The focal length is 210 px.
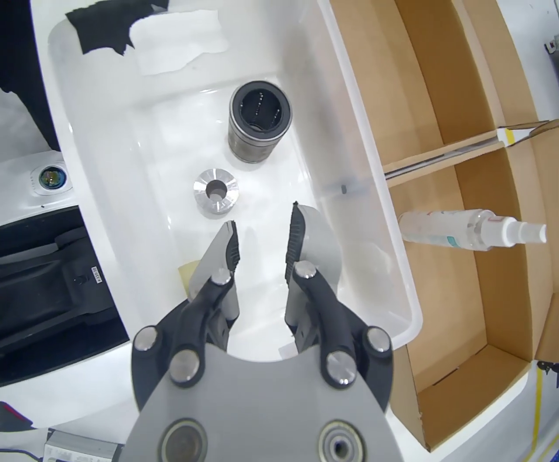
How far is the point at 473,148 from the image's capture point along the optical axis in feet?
0.721

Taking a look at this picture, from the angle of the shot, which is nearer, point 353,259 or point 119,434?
point 353,259

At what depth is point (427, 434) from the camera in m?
0.232

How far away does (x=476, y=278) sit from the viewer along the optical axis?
301mm

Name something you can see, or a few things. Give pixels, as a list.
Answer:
- metal ring (216, 191)
- clear bin (360, 131)
- cylindrical bearing (258, 126)

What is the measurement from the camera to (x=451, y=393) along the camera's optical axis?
0.267 m

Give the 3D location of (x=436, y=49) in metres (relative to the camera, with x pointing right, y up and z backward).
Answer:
(0.220, 0.227, -0.248)

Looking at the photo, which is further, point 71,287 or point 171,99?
point 71,287

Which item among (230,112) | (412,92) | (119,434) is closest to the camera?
(230,112)

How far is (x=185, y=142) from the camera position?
0.224 meters

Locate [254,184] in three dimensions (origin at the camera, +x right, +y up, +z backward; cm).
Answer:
(-1.9, 4.2, -23.9)

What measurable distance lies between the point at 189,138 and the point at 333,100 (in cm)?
15.1

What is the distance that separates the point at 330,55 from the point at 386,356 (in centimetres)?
19.7

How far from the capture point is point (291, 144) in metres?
0.246

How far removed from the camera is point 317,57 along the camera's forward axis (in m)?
0.171

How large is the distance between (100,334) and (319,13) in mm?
692

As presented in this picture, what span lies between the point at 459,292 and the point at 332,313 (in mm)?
356

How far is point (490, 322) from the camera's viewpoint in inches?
11.84
